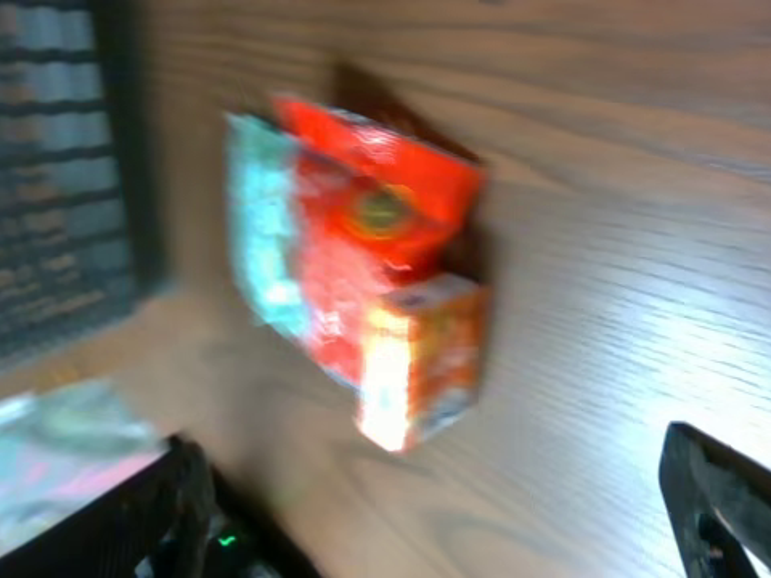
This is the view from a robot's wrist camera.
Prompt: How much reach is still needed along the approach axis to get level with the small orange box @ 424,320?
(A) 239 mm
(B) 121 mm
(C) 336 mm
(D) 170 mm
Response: (B) 121 mm

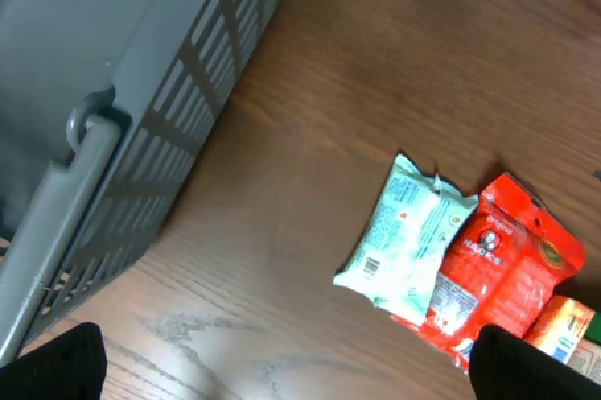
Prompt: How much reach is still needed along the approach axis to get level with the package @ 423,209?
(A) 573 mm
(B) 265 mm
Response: (B) 265 mm

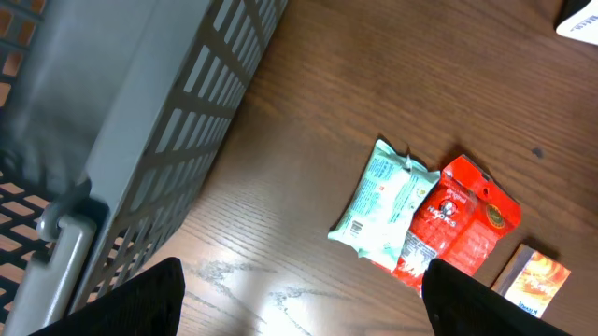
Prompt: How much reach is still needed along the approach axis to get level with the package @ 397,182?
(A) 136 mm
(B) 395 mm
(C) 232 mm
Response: (C) 232 mm

